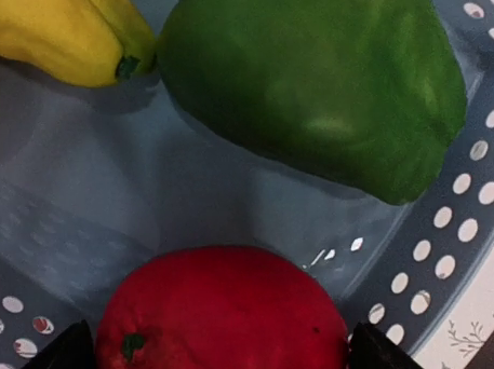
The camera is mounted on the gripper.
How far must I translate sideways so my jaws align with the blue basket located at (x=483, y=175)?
Right: 0.090 meters.

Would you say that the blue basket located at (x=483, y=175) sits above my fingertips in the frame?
Yes.

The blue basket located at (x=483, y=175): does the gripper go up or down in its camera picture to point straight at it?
Up.

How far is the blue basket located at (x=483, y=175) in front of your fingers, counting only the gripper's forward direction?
0.030 meters.

